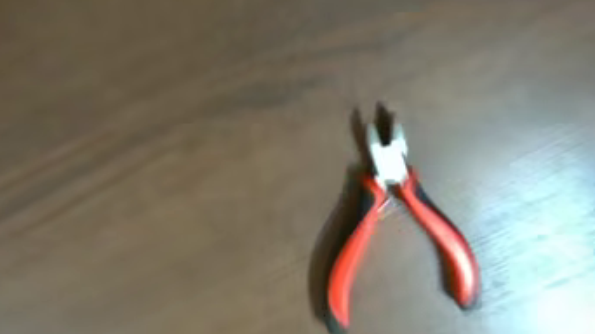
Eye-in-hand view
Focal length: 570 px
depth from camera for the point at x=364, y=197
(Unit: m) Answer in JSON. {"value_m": 0.266}
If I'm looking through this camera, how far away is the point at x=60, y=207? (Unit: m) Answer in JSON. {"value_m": 0.255}
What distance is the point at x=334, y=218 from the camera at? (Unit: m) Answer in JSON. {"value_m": 0.269}
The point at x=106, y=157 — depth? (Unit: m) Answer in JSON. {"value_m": 0.252}
